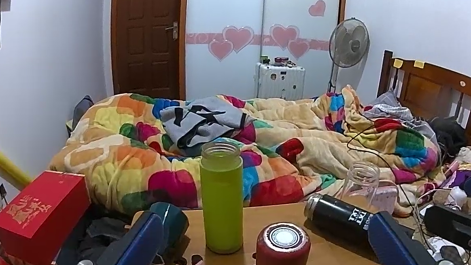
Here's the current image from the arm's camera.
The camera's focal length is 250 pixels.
Which horizontal direction does the green bottle at (222, 197) take toward the black flask at (341, 217) in this image, right or left?
right
The dark teal cup at (173, 223) is the target. Which way does the black flask at (341, 217) have to move in the image to reach it, right or left?
left
To reach the dark teal cup at (173, 223), which way would the red cup at (283, 264) need to slide across the image, right or left?
left
Is the green bottle at (222, 197) wider than what fits between fingers that open to 30mm?
yep
If the dark teal cup at (173, 223) were pushed to the red cup at (283, 264), would it move closer to the viewer or farther from the viewer?
closer
Camera-relative depth: does the red cup at (283, 264) move closer or farther to get to the black flask at (341, 217)?
farther
